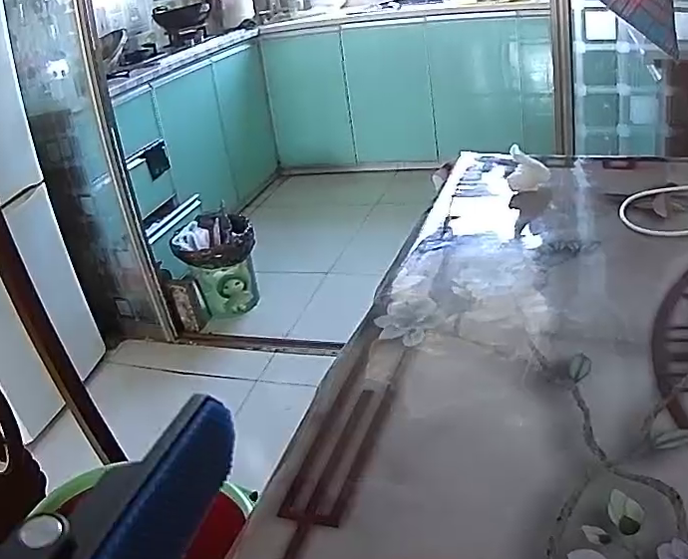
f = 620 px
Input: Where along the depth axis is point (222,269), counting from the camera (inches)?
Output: 77.3 inches
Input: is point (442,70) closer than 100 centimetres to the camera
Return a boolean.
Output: false
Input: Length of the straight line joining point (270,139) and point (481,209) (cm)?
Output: 250.9 centimetres
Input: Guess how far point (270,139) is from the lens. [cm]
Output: 304.4 centimetres
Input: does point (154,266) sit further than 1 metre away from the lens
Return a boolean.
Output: true
